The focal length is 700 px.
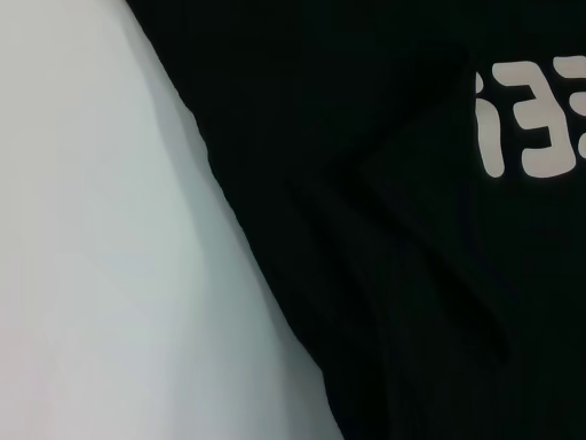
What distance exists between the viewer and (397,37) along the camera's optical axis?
281 millimetres

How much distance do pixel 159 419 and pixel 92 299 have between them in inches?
1.51

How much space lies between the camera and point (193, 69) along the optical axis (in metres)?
0.232

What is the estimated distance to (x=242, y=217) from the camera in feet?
0.729

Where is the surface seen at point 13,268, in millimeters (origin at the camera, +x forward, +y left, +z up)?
(187, 75, -13)

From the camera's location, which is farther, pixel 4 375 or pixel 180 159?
pixel 180 159

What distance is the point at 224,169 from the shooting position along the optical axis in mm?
225

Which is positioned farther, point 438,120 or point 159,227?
point 438,120

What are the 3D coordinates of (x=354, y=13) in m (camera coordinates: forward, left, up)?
(0.273, -0.024, 0.080)

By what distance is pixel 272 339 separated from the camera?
0.713 ft

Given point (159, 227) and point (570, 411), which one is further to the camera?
point (570, 411)

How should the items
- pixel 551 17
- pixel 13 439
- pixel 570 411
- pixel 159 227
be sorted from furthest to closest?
pixel 551 17 → pixel 570 411 → pixel 159 227 → pixel 13 439

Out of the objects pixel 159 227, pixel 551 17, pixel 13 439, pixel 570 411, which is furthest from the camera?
pixel 551 17

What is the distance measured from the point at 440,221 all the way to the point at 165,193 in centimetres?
10.0

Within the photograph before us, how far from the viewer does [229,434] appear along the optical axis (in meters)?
0.201

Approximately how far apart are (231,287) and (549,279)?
13.5 centimetres

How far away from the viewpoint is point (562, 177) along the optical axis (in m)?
0.299

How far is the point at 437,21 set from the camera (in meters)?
0.296

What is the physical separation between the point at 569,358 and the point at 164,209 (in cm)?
16.2

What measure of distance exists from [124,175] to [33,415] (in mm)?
73

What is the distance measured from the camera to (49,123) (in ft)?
0.672

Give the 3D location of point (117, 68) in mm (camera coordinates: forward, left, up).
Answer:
(220, 55, 47)

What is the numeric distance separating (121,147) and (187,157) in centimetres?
2.1
